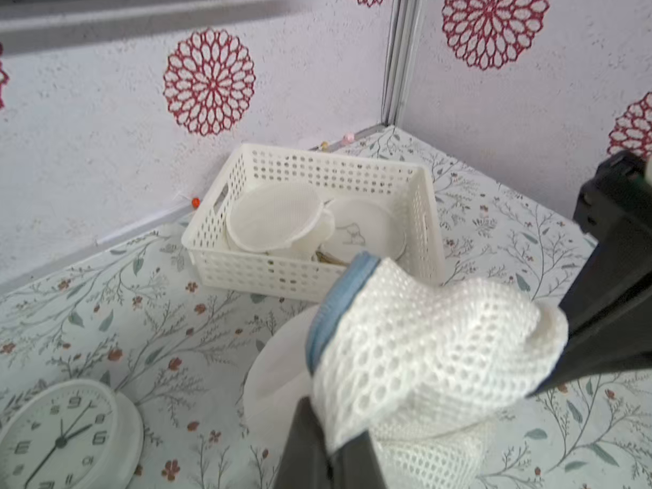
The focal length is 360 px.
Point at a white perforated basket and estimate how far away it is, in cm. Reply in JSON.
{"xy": [393, 182], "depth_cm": 65.7}
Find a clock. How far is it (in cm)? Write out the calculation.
Position in the image: (67, 446)
Edge pixels: (6, 425), (125, 486)
Span in the image = sqrt((125 - 6)^2 + (486 - 425)^2) = 134 px
Actual span ≈ 11.5 cm
Depth = focal length * actual span / span in the image = 360 * 11.5 / 134 = 30.9 cm
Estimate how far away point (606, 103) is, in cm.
60.4
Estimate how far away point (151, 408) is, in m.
0.380
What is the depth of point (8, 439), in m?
0.310
